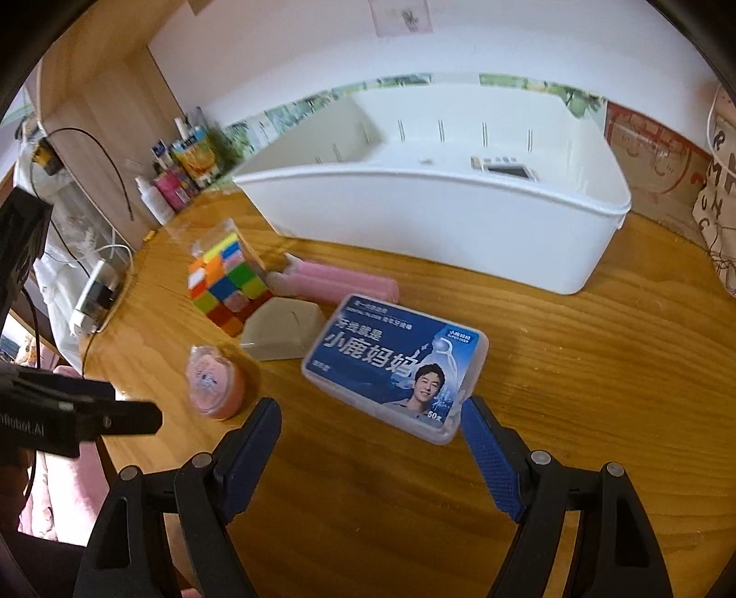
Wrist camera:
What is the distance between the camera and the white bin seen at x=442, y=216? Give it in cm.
~16.1 cm.
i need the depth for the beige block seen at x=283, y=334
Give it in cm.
~17.9 cm.
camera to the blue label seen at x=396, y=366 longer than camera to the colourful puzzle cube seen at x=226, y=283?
No.
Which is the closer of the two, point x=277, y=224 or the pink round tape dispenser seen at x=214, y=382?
The pink round tape dispenser seen at x=214, y=382.
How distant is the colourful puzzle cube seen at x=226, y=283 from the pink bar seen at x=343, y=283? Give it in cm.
~8.8 cm.
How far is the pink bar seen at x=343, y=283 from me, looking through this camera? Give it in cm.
~19.3 cm.
